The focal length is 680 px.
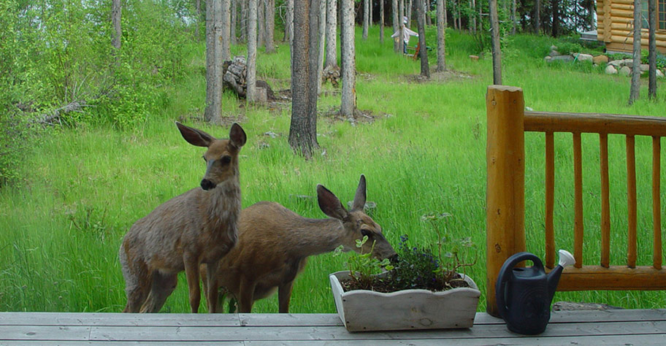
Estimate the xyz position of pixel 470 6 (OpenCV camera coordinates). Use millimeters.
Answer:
(6523, -7873, 32000)

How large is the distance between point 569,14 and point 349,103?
31275 mm

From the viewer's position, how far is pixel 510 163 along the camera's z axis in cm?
385

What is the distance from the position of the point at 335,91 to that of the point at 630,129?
52.4 feet

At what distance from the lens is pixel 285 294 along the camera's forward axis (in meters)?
4.26

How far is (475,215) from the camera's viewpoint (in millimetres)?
7125

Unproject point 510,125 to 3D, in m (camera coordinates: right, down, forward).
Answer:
(1.01, -0.27, 3.83)

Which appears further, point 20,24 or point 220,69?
point 220,69

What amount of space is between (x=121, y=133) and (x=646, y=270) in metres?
9.51

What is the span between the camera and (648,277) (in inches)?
160

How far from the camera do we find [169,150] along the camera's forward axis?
10.7 metres

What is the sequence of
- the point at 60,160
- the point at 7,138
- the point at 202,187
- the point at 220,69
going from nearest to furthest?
the point at 202,187 → the point at 7,138 → the point at 60,160 → the point at 220,69

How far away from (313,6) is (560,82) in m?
9.39

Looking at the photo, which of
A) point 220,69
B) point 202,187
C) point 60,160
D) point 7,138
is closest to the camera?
point 202,187

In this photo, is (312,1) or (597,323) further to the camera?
(312,1)

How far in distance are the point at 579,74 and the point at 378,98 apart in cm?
853

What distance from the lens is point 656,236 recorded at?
13.2 feet

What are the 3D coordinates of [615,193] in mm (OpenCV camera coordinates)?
(3290, 234, 7871)

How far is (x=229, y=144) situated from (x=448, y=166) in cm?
583

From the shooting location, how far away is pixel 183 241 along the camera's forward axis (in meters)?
3.78

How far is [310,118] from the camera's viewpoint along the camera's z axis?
11297mm

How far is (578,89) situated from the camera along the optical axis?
59.9 feet

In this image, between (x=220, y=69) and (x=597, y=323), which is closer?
(x=597, y=323)
